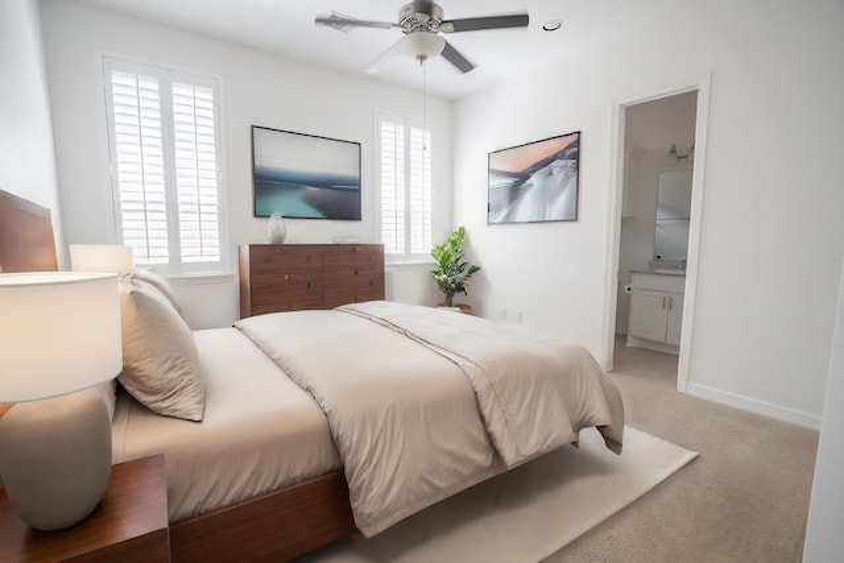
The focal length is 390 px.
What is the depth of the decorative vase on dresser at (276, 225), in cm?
361.5
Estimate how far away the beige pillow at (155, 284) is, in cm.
219.3
